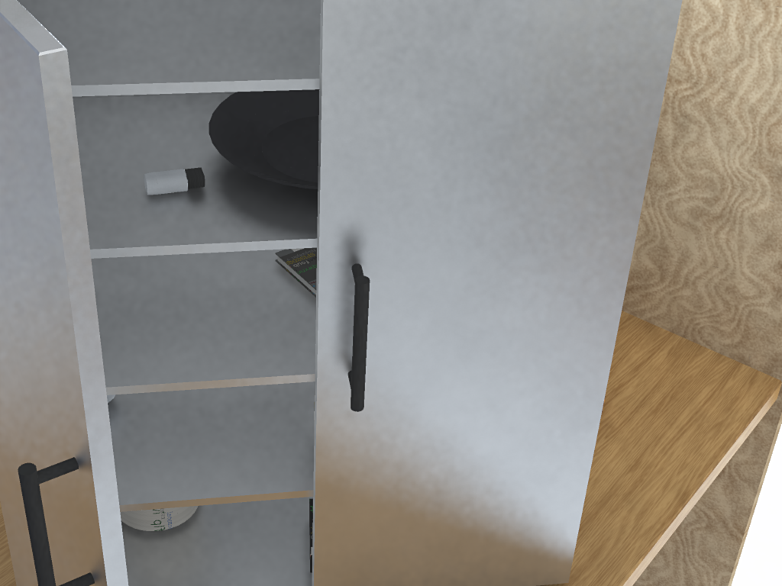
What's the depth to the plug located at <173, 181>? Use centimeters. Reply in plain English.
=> The plug located at <173, 181> lies at roughly 98.4 centimeters from the camera.
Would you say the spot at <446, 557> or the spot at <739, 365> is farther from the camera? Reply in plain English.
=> Seen from the camera, of the spot at <446, 557> and the spot at <739, 365> the further one is the spot at <739, 365>.
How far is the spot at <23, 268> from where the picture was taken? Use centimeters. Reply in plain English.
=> Looking through the camera, the spot at <23, 268> is about 73.3 centimeters away.
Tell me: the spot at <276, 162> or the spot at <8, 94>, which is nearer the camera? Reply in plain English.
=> In this photo, of the spot at <276, 162> and the spot at <8, 94>, the one closer to the camera is the spot at <8, 94>.
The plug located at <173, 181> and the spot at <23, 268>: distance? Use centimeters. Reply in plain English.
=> In the real scene, the plug located at <173, 181> and the spot at <23, 268> are separated by 26.5 centimeters, point to point.
